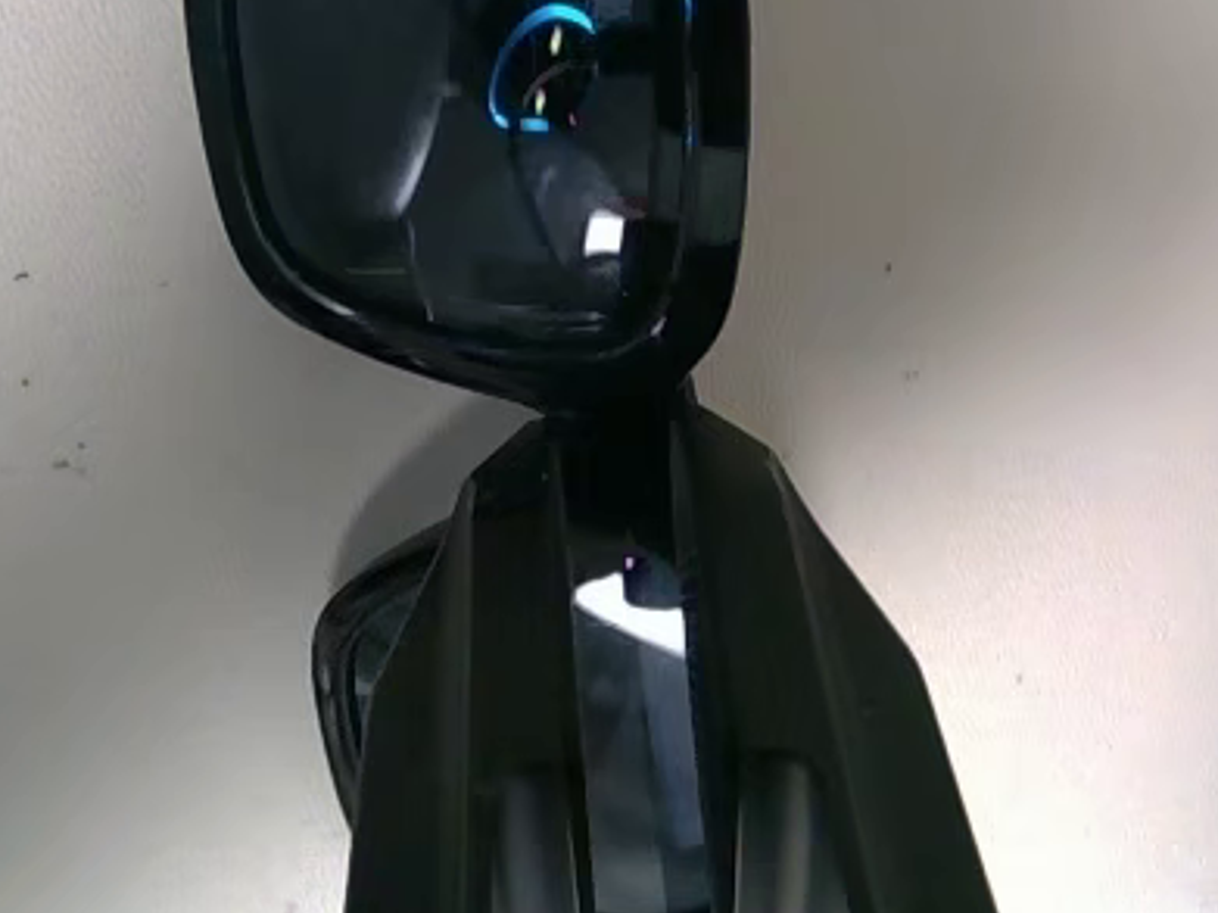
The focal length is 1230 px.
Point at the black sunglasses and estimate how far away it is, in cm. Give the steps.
Pixel: (456, 119)
Edges: (193, 65), (744, 10)
Apparent span = sqrt((744 - 193)**2 + (65 - 10)**2) = 554 px
Actual span ~ 5.7 cm
Depth = focal length * actual span / apparent span = 1230 * 5.7 / 554 = 12.7 cm
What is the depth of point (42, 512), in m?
0.147
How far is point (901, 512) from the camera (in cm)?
15.9
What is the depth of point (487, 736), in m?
0.088
